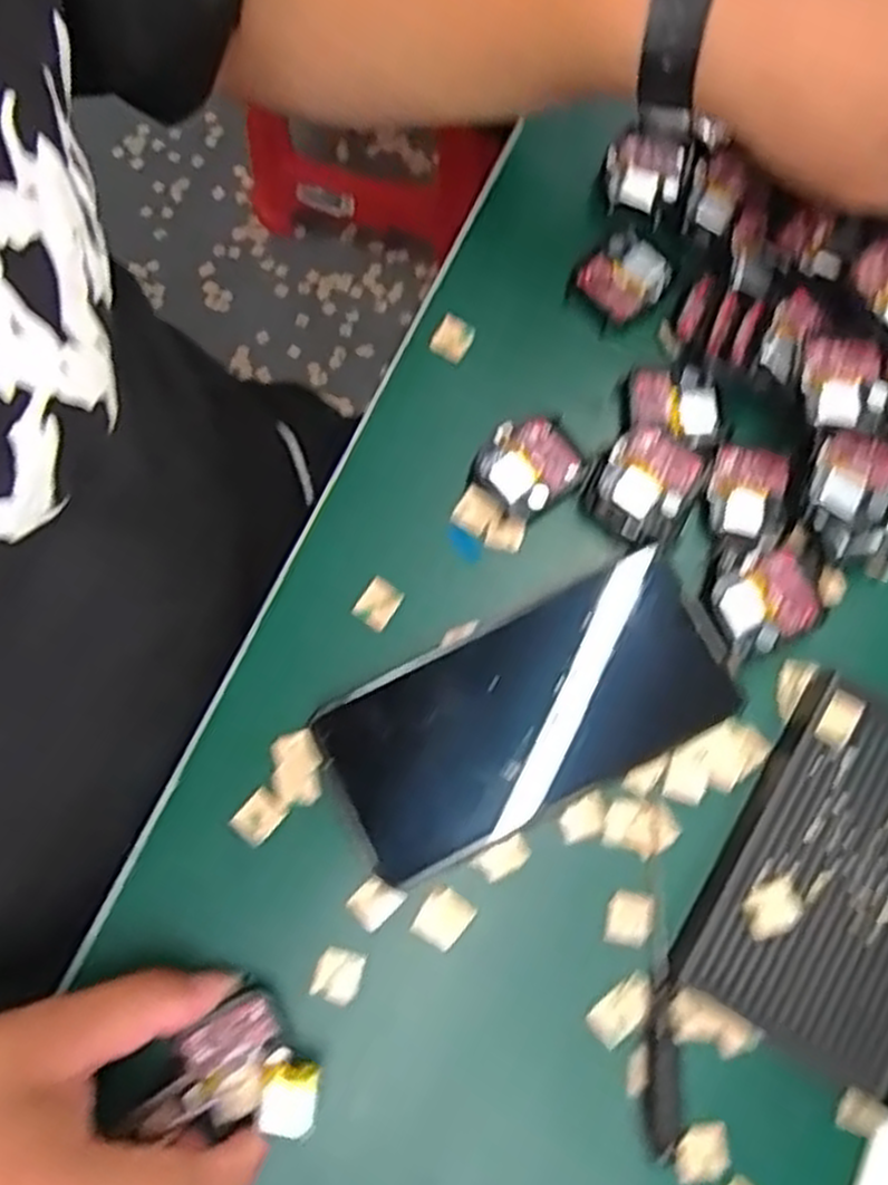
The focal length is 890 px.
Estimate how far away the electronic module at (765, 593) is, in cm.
36.4
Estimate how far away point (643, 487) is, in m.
0.37
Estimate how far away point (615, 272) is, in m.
0.40
